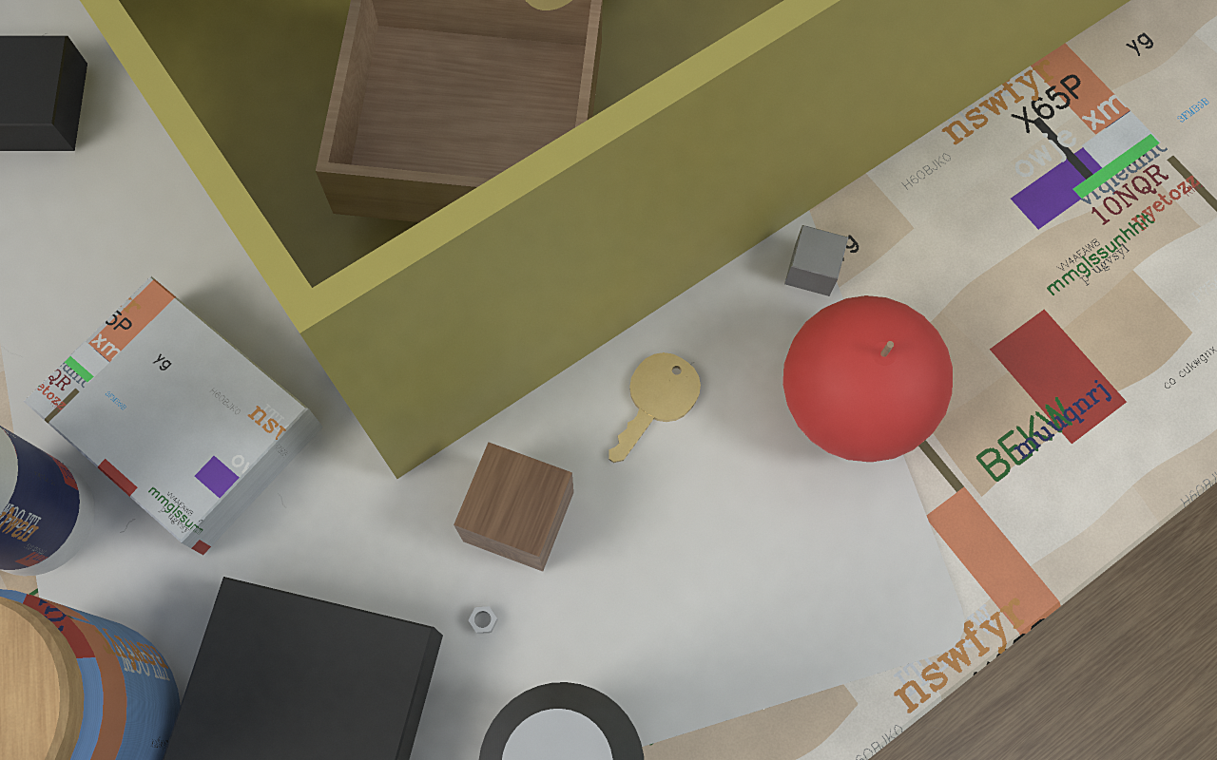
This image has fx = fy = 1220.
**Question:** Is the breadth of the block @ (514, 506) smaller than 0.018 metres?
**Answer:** no

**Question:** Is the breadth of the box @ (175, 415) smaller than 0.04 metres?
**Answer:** no

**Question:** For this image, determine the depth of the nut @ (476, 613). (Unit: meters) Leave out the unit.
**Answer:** 0.470

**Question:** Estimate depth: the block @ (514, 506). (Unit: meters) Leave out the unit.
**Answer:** 0.454

